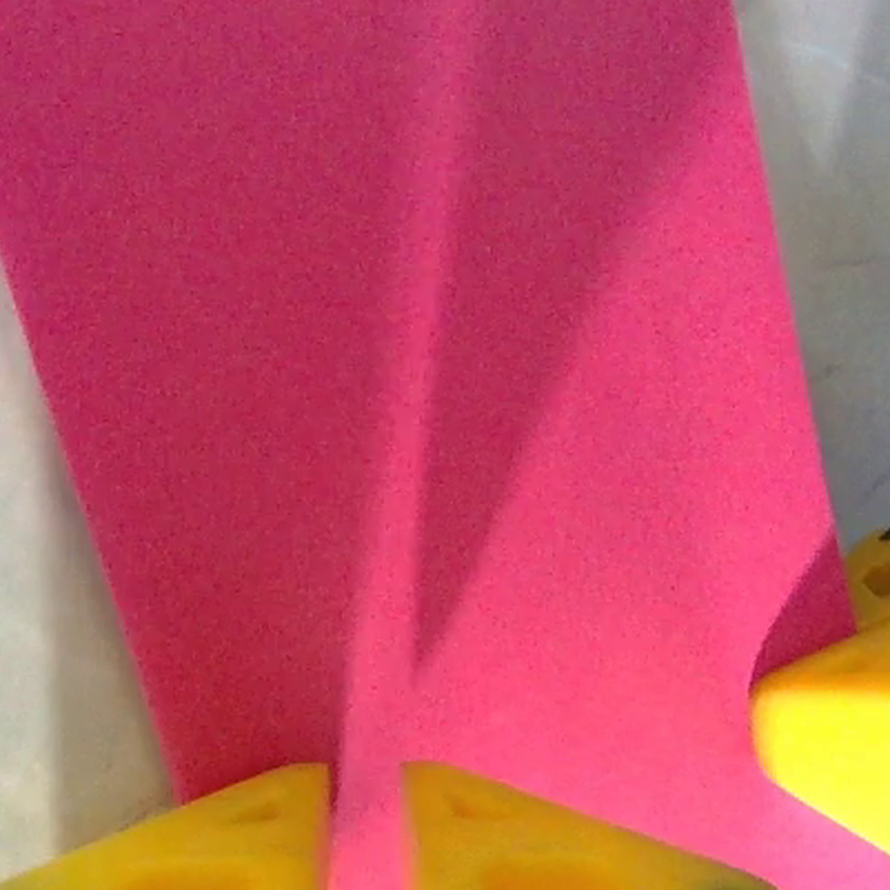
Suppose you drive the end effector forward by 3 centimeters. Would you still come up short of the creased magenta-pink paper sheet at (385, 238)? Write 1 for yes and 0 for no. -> 0
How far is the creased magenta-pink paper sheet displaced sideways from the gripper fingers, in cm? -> 0.2 centimeters right
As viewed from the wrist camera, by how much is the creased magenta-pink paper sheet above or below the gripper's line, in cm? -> 5.6 centimeters up
